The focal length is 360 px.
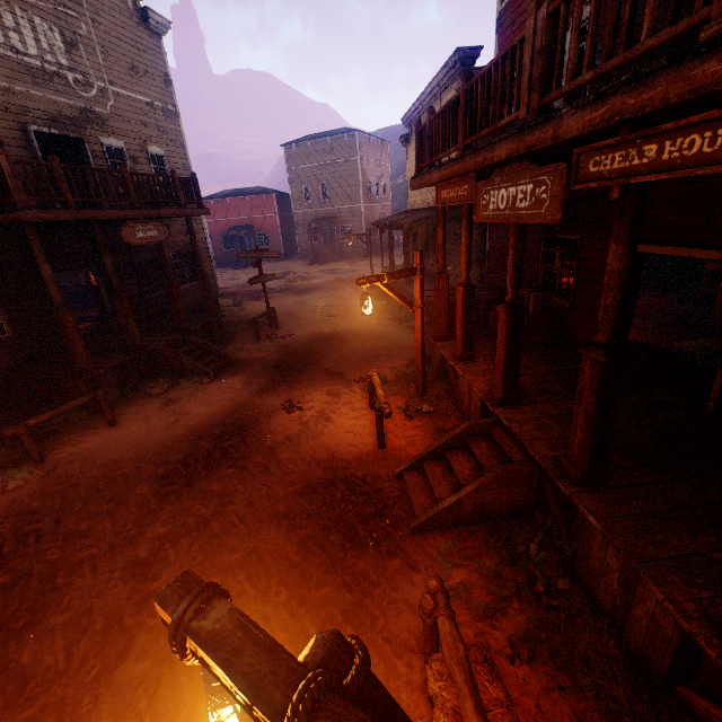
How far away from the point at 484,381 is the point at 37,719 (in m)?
7.15

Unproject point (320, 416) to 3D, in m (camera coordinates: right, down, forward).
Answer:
(-0.91, 1.27, 8.24)

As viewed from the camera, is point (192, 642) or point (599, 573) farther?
point (599, 573)

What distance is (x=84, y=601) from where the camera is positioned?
450 centimetres

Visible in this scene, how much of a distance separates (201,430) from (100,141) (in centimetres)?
1131

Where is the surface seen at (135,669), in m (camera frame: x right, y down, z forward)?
(-2.33, 3.19, 3.74)

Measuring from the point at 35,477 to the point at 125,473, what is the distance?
5.75ft

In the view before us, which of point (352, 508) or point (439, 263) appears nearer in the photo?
point (352, 508)

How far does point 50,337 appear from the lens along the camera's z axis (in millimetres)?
10914

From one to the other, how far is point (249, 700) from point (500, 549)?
458 cm

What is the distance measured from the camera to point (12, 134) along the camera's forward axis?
9914mm

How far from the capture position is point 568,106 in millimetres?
3020

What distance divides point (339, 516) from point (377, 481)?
94 centimetres

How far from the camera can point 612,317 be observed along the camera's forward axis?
3578 millimetres

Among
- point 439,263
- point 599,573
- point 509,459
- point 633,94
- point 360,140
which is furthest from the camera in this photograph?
point 360,140

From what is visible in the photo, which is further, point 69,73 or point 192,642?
point 69,73

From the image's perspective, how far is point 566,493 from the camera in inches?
165

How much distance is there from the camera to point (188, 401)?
957 cm

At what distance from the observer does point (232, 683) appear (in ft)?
3.11

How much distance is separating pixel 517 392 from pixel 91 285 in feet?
53.6

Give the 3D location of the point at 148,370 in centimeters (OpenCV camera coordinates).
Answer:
(-645, 29, 1095)

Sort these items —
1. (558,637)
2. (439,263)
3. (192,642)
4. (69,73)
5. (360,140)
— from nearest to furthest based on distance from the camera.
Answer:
(192,642)
(558,637)
(439,263)
(69,73)
(360,140)

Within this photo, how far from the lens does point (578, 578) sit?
4.24m
